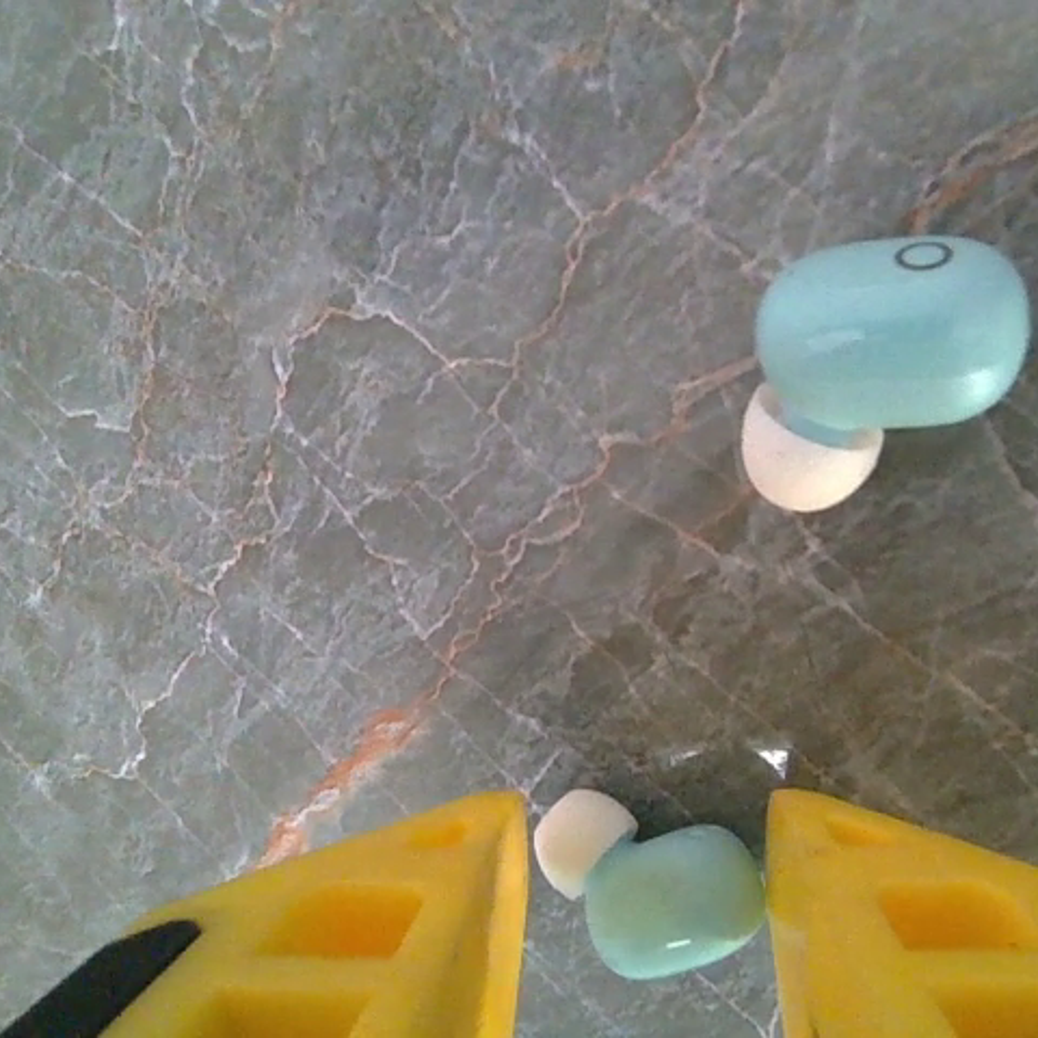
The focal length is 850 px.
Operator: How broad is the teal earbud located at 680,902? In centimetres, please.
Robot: About 2 cm.
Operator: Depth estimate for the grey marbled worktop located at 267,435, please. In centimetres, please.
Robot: About 11 cm.
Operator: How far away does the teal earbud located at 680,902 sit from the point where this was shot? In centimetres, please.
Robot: About 9 cm.
